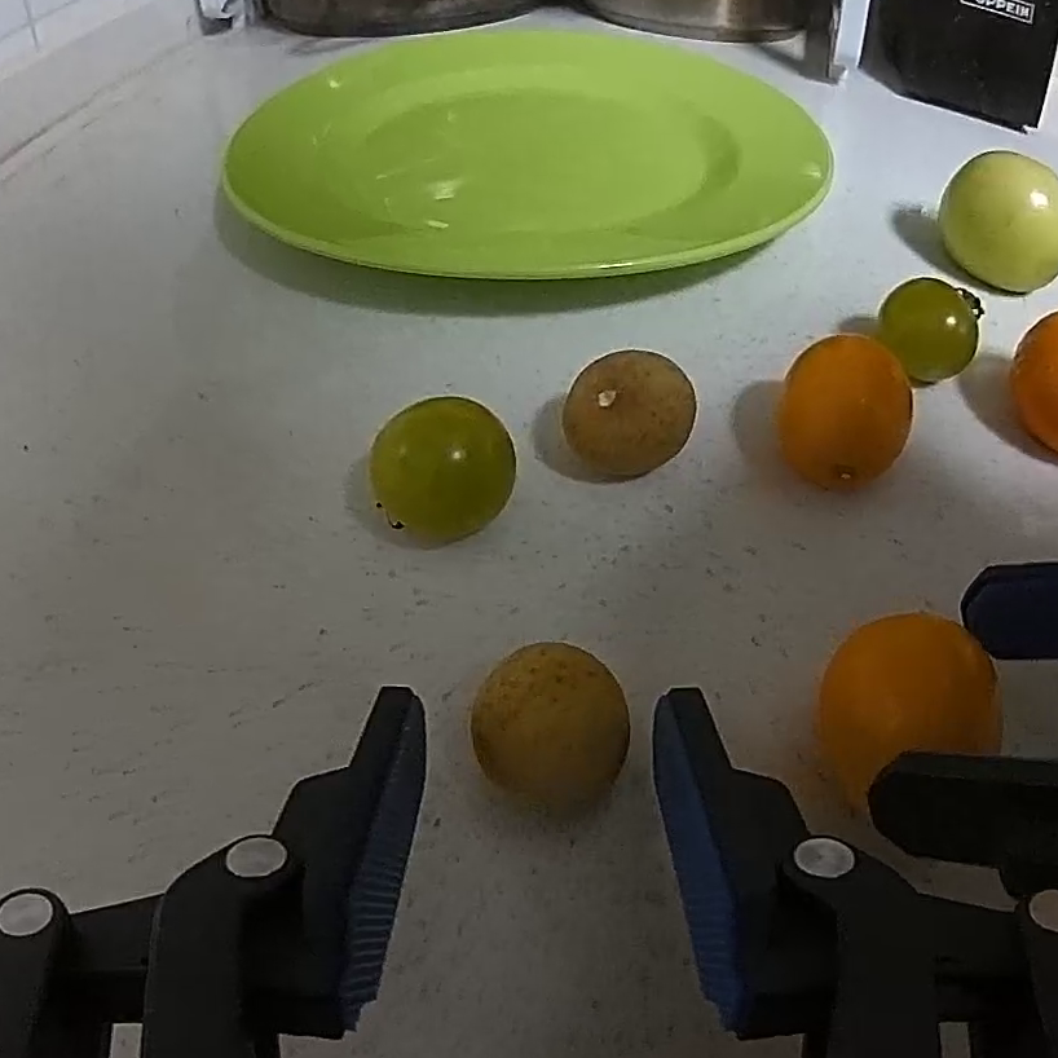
the green plate at (457, 150)–the brown fruit at (629, 408) distance: 17.2 cm
the brown fruit at (629, 408) width estimate: 2.9 cm
the green plate depth estimate: 28.1 cm
